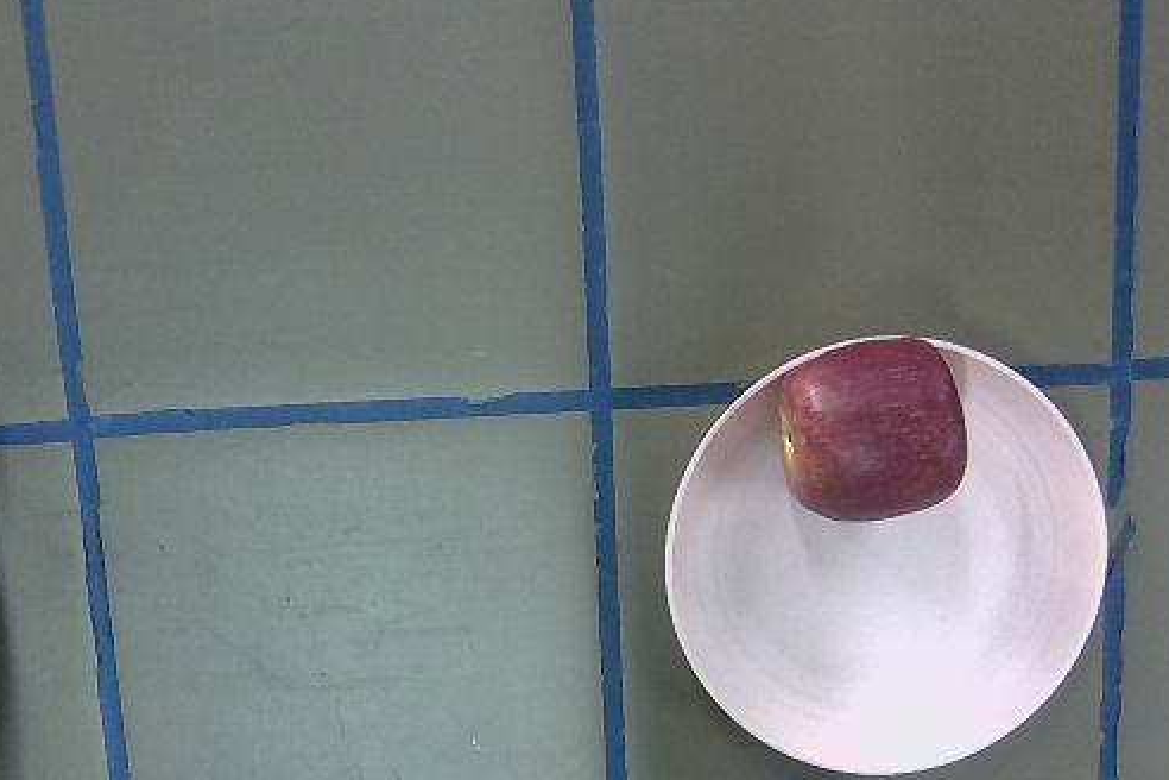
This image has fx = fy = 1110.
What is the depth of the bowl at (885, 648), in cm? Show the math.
True size: about 19.7 cm
Opposite edges: (666, 556), (1106, 556)
Size in pixels = 1106 - 666 = 440 px
Distance from the camera = focal length * true size / size in pixels = 1110 * 19.7 / 440 = 49.7 cm
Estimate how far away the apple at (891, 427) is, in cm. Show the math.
True size: about 7.0 cm
Opposite edges: (783, 437), (963, 422)
Size in pixels = sqrt((963 - 783)^2 + (437 - 422)^2) = 181 px
Distance from the camera = focal length * true size / size in pixels = 1110 * 7.0 / 181 = 42.9 cm
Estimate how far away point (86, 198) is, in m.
0.496
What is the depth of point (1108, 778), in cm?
54.1
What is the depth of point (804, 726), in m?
0.516
